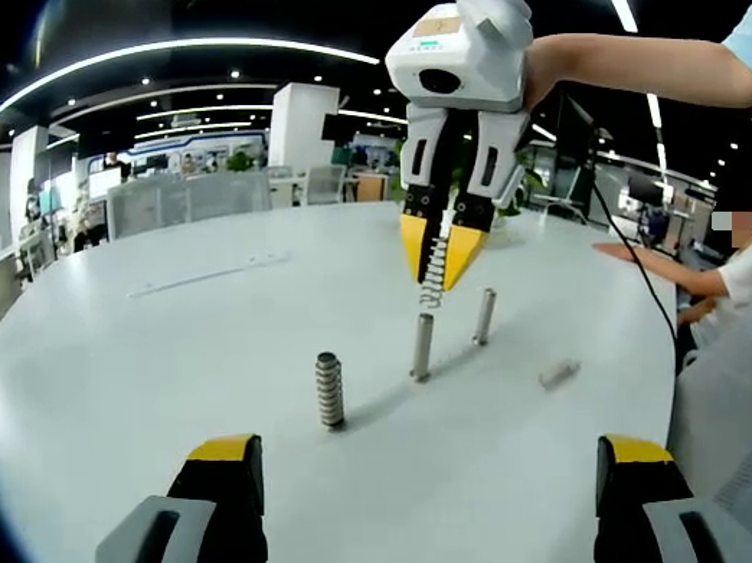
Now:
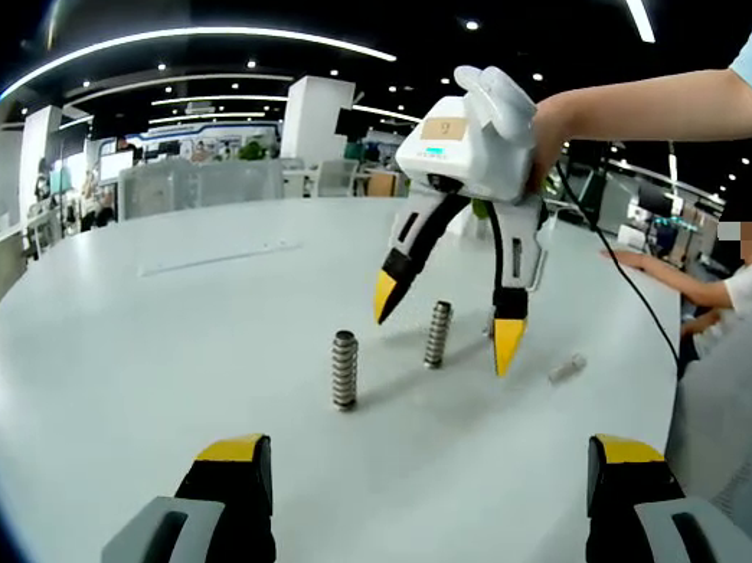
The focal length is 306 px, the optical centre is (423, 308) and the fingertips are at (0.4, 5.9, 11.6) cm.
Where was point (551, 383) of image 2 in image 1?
[545, 390]
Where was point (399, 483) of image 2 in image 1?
[391, 501]
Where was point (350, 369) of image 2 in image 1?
[336, 390]
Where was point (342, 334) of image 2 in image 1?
[324, 357]
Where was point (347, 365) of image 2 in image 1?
[332, 386]
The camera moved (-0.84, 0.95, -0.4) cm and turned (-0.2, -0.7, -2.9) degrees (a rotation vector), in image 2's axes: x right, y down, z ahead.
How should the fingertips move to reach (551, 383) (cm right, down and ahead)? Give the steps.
In image 1: (545, 390)
Lens distortion: too large to triangulate
Depth by eye ≈ 25.1 cm
Right of the camera ≈ 11.5 cm
Down from the camera ≈ 6.7 cm
From the fingertips = (right, down, depth) - fingertips = (11.5, 6.7, 25.1) - (0.4, 5.9, 11.6) = (11.1, 0.8, 13.5) cm
Is that point where the fingertips would close? no
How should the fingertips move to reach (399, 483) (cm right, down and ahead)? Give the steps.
In image 1: (391, 501)
Lens distortion: too large to triangulate
Depth by eye ≈ 14.9 cm
Right of the camera ≈ -1.3 cm
Down from the camera ≈ 9.7 cm
From the fingertips = (right, down, depth) - fingertips = (-1.3, 9.7, 14.9) - (0.4, 5.9, 11.6) = (-1.7, 3.8, 3.3) cm
Is that point where the fingertips would close? no
